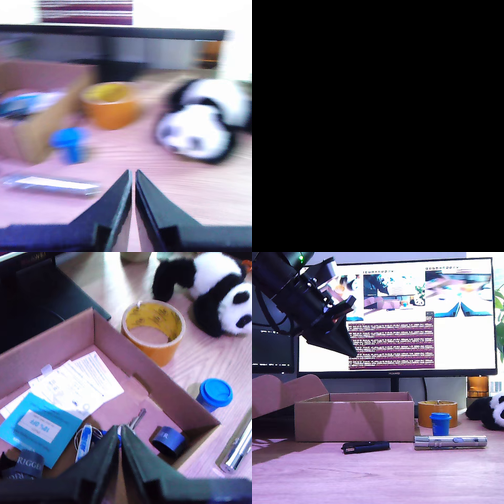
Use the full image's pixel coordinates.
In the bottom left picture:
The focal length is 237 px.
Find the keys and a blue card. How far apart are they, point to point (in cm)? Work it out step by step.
Keys: at (86, 439), depth ≈ 25.8 cm
Blue card: at (37, 425), depth ≈ 27.5 cm
Offset across the image ≈ 6.0 cm
Depth offset = 27.5 − 25.8 = 1.7 cm
Total distance = √(offset across the image² + depth offset²) = √(6.0² + 1.7²) = 6.2 cm
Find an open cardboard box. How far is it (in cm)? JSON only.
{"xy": [160, 383], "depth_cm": 27.1}
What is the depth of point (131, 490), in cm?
9.9
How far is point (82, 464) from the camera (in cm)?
8.9
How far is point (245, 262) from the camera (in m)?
0.482
